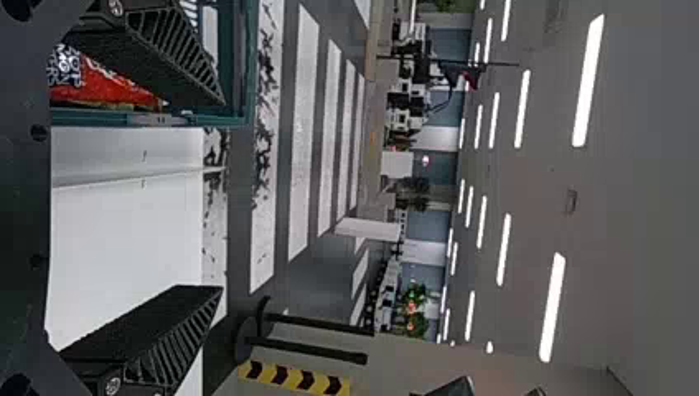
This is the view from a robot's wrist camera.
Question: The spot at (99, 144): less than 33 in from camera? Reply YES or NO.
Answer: YES

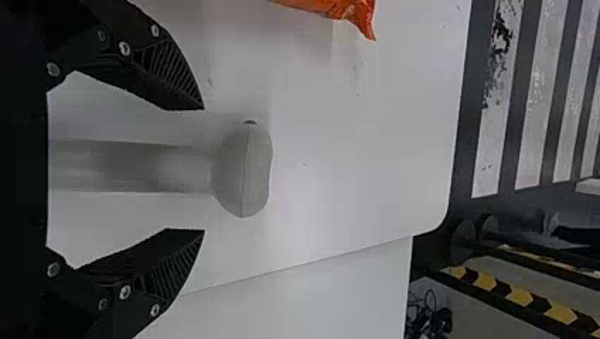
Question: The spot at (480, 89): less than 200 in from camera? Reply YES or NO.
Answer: YES

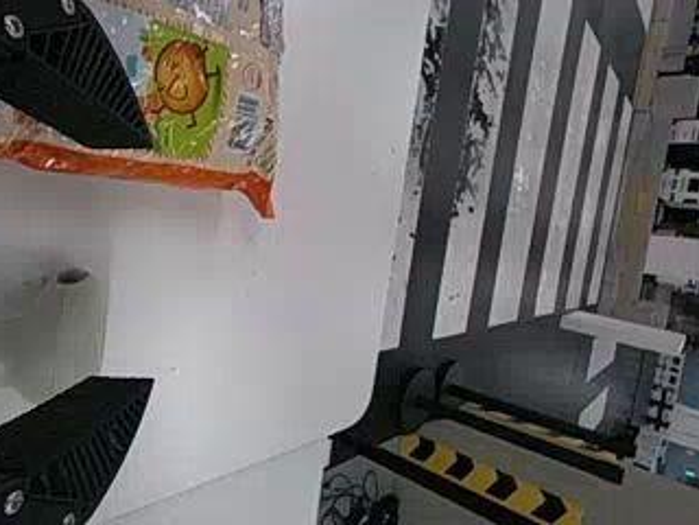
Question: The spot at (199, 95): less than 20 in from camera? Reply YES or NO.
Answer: YES

